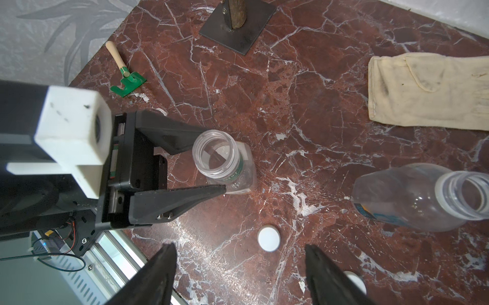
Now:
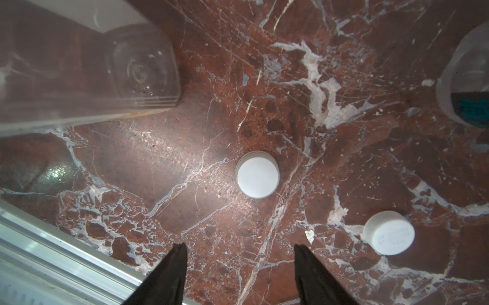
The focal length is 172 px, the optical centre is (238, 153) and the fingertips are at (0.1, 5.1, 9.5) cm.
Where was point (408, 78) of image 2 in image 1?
[337, 195]
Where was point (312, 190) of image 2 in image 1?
[300, 251]
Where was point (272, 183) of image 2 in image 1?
[276, 243]
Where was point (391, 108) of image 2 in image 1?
[332, 208]
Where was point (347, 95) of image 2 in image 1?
[310, 200]
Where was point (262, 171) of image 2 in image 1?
[271, 235]
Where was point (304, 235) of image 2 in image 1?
[299, 285]
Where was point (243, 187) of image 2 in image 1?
[261, 245]
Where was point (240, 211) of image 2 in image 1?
[259, 262]
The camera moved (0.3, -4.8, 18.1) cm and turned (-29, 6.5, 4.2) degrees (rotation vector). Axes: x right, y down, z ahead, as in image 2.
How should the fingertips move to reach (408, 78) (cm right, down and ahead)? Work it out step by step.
In image 1: (337, 195)
Lens distortion: small
With the camera's turn undone = (337, 195) rotated by (29, -6.5, -4.2) degrees = (313, 100)
Shift in x = 313 − 408 = -95 px
Pixels from centre = 313 − 238 = 75 px
Depth = (focal length × move right − pixels from centre × move ahead) / shift = (172 × 0.3 − 75 × 18.1) / (-95) = (51.6 − 1357.5) / (-95) = -1305.9 / (-95) = 13.7 cm
Right of the camera ≈ 13.5 cm
Down from the camera ≈ -5.7 cm
From the fingertips = (right, down, depth) − fingertips = (13.5, -5.7, 13.7) − (0.1, 5.1, 9.5) = (13.4, -10.8, 4.2) cm
Would the fingertips close on that exact spot? no
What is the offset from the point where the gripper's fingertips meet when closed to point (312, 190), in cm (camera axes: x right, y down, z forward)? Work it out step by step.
In image 1: (300, 251)
Lens distortion: small, but non-square pixels can throw off triangulation
Depth ≈ 16.7 cm
Right of the camera ≈ 7.2 cm
Down from the camera ≈ 3.3 cm
From the fingertips = (right, down, depth) − fingertips = (7.2, 3.3, 16.7) − (0.1, 5.1, 9.5) = (7.1, -1.8, 7.2) cm
Would the fingertips close on that exact spot? no
